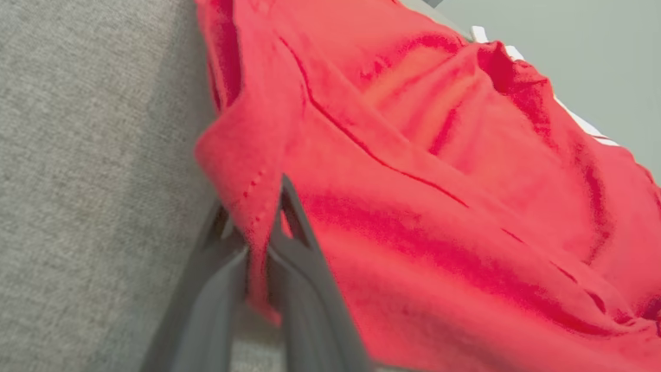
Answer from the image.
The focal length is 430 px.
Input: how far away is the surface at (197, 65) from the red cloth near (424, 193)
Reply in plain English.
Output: The surface at (197, 65) lies at a distance from the red cloth near (424, 193) of about 3.6 inches.
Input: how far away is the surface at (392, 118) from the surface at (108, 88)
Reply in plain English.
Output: The surface at (392, 118) lies at a distance from the surface at (108, 88) of about 4.6 inches.
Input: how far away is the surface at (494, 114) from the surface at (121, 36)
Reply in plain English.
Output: The surface at (494, 114) lies at a distance from the surface at (121, 36) of about 7.6 inches.
